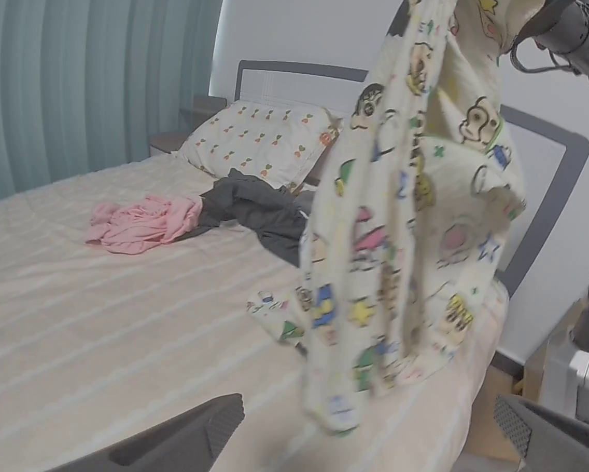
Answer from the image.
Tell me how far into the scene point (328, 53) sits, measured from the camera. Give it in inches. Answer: 36.9 inches.
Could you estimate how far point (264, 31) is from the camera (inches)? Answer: 45.5 inches.
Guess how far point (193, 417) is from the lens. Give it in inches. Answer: 2.9 inches.
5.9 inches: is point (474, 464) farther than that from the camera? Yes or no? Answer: Yes.
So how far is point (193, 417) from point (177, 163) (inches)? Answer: 47.7 inches.
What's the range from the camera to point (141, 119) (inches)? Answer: 56.3 inches.
